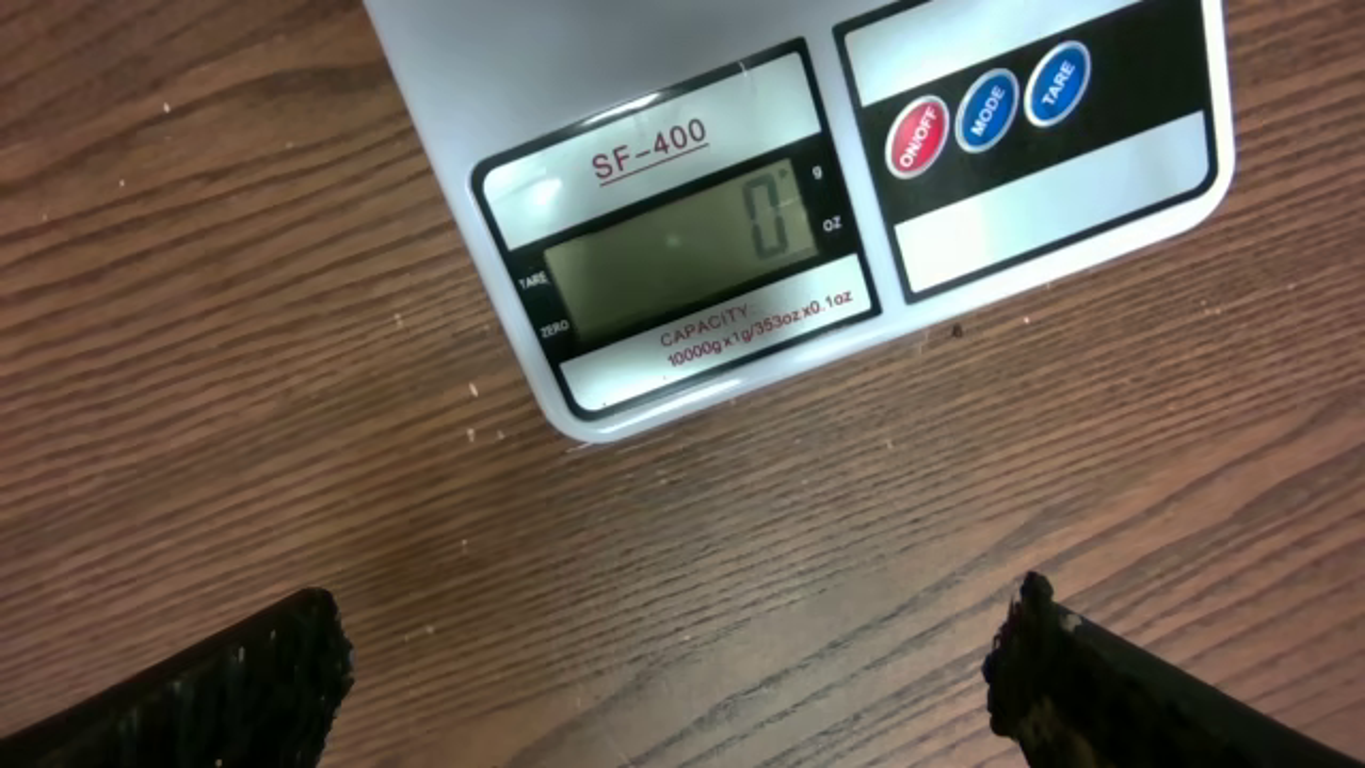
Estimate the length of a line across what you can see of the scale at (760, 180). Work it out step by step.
Actual span ≈ 15.2 cm
Edges: (457, 220), (1199, 220)
Span in the image = 1199 − 457 = 742 px
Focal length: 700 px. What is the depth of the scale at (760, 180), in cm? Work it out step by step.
Depth = focal length × actual span ÷ span in the image = 700 × 15.2 ÷ 742 = 14.3 cm
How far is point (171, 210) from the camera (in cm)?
15.1
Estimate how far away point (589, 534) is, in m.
0.168
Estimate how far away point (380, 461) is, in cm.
16.3
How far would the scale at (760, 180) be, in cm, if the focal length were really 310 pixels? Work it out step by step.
Depth = focal length × actual span ÷ span in the image = 310 × 15.2 ÷ 742 = 6.4 cm
